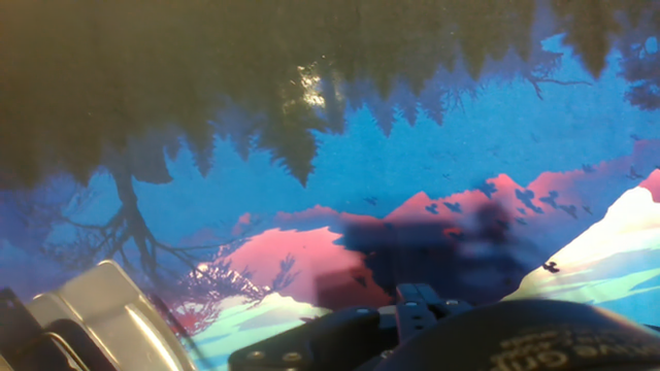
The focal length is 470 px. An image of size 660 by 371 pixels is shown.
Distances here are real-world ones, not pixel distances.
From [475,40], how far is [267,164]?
0.22 m

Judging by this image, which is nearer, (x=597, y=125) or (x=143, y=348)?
(x=143, y=348)

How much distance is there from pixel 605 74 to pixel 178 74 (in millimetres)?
384

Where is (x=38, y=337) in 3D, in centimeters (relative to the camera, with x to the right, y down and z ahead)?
(-17.8, 9.0, 28.0)

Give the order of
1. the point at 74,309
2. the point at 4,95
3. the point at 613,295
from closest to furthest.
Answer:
the point at 74,309, the point at 4,95, the point at 613,295

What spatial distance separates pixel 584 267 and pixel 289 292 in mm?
279

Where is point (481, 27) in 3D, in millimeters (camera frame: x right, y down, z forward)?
(129, -143, 417)

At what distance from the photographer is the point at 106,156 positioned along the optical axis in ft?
1.38

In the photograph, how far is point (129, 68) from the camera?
1.359ft

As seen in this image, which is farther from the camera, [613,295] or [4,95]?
[613,295]

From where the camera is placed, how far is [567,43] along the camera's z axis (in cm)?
42.0

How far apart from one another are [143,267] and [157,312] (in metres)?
0.04

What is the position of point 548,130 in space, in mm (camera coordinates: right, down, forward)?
(193, -52, 428)

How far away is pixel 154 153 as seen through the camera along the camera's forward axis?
1.384 feet

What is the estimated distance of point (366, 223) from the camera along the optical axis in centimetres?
43.1

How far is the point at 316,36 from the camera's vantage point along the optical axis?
41.4 cm

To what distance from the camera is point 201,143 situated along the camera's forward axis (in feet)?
1.38

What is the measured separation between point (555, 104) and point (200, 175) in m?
0.33

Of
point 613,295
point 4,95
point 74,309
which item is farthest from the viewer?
point 613,295

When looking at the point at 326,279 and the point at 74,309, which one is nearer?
the point at 74,309

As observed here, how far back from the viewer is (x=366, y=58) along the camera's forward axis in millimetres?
416

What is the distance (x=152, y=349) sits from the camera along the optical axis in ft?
1.28

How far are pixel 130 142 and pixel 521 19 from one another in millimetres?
366
